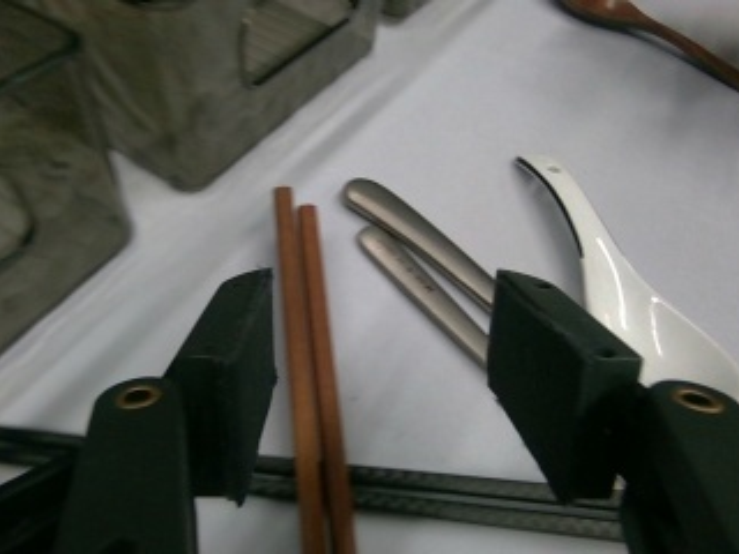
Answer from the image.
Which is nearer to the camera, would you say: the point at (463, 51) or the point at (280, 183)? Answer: The point at (280, 183) is closer to the camera.
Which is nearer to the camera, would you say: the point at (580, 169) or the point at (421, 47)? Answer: The point at (580, 169) is closer to the camera.
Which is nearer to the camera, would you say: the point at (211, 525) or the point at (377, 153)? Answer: The point at (211, 525) is closer to the camera.
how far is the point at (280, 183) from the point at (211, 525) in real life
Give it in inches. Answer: My estimate is 5.2 inches.
